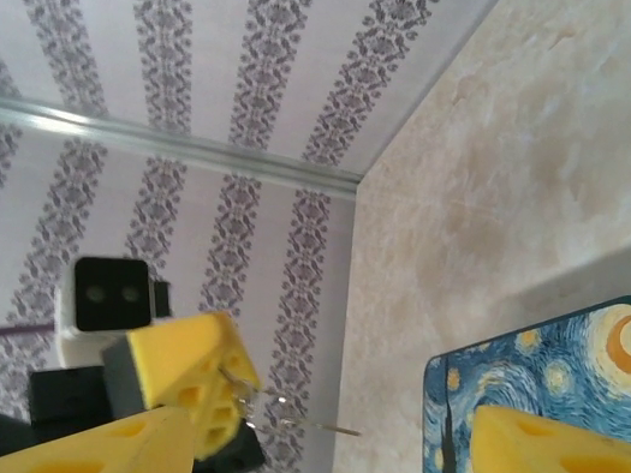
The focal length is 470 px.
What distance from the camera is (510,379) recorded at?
0.714 feet

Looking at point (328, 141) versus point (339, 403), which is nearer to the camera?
point (339, 403)

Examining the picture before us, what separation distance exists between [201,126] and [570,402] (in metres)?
0.74

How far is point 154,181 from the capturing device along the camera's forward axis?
83.3cm

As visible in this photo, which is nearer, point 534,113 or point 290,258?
point 534,113

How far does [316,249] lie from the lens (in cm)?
86.7

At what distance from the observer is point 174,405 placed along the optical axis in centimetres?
17.9

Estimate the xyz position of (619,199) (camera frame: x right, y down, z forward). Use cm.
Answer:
(17.7, -2.1, 26.9)

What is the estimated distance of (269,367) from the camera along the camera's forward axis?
0.78 meters

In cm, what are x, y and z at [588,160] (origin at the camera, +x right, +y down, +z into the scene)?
(17.7, -4.9, 30.0)

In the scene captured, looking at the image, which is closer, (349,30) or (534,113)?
(534,113)

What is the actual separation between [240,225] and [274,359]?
24.2cm

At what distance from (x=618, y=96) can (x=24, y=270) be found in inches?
31.10

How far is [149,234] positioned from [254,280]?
19.1 centimetres

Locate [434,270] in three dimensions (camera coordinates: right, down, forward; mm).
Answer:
(124, 36, 488)

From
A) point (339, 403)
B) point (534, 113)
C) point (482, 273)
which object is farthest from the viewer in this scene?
point (339, 403)

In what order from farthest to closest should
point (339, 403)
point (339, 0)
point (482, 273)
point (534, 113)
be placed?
point (339, 403)
point (339, 0)
point (482, 273)
point (534, 113)

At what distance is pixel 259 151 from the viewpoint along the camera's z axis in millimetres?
868

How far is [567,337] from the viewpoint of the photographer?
0.19m

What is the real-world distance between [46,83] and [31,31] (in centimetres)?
11.5

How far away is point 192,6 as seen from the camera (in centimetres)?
57.7

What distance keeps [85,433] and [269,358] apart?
0.72 meters

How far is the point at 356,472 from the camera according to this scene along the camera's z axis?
59.3 cm
